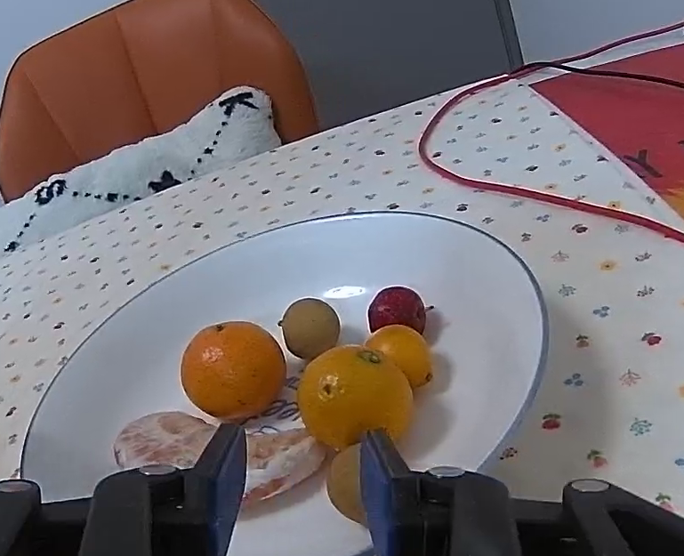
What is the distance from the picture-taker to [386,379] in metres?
0.221

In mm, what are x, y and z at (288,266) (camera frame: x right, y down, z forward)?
(-26, -6, 328)

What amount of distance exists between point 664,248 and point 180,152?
0.731 m

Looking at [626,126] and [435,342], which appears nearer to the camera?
[435,342]

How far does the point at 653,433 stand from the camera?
0.207 meters

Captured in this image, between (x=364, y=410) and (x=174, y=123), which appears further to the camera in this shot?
(x=174, y=123)

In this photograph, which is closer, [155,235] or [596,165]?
[596,165]

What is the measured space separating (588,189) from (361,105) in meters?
1.695

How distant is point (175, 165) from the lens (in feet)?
2.917

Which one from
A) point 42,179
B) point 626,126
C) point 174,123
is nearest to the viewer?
point 626,126

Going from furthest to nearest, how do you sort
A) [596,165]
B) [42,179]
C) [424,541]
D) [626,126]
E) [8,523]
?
[42,179], [626,126], [596,165], [424,541], [8,523]

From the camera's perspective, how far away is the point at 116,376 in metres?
0.294

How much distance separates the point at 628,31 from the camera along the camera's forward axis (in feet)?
3.968

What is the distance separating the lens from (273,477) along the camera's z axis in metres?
0.218

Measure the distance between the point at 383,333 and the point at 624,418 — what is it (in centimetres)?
9.7

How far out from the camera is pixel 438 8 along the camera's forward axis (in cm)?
185.6

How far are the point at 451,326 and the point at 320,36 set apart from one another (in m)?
1.744

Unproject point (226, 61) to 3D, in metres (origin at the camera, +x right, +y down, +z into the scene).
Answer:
(-0.167, -0.319, 0.932)

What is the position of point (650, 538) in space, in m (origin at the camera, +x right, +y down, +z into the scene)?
(0.042, 0.034, 0.077)

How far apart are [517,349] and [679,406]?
65 mm

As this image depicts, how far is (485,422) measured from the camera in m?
0.209

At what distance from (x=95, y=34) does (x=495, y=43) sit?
53.15 inches

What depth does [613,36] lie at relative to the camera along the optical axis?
1285 millimetres
